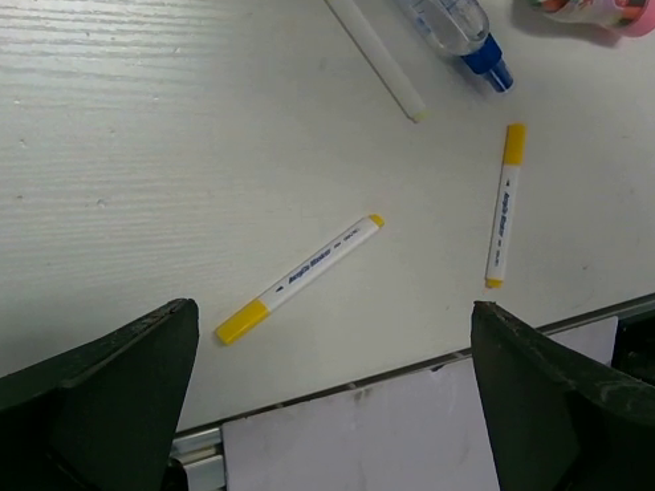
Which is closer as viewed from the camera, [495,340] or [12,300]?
[495,340]

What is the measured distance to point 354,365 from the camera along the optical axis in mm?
349

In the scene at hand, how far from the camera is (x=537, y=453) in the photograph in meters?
0.09

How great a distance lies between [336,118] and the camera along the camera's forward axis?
312 mm

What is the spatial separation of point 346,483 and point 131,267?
210 millimetres

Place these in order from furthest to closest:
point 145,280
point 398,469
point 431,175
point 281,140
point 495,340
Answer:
point 398,469, point 431,175, point 281,140, point 145,280, point 495,340

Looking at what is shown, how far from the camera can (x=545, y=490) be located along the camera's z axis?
8.9 centimetres

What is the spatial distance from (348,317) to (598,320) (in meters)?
0.27

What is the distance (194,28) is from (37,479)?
0.24 meters

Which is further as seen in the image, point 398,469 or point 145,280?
point 398,469

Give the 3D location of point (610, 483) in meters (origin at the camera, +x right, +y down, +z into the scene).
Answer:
(0.038, 0.032, 0.066)

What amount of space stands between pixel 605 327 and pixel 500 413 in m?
0.42

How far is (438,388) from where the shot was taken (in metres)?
0.38

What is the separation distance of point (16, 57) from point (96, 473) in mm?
211

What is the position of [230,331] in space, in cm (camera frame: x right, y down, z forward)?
(-5.5, 4.8, 29.7)

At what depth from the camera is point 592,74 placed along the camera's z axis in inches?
16.27

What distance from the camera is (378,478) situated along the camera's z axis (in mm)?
370

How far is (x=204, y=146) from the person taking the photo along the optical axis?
27.9cm

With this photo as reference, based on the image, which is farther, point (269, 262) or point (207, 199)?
point (269, 262)

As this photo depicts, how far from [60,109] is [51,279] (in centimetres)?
8.1

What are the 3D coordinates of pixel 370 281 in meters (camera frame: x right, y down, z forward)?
(0.029, 0.024, 0.343)

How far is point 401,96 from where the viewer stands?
328mm

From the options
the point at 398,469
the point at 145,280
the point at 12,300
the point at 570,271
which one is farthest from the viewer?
the point at 570,271
